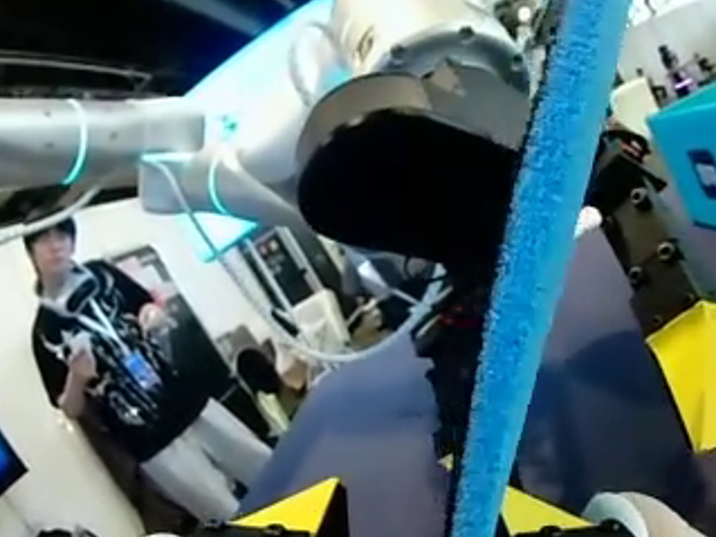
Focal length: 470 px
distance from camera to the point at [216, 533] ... 0.08 m
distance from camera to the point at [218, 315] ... 3.55 m
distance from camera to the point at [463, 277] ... 0.20 m
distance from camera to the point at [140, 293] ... 1.64 m
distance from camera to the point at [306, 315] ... 4.34 m
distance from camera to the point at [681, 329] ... 0.10 m
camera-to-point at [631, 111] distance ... 2.33 m
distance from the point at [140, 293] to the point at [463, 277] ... 1.68 m
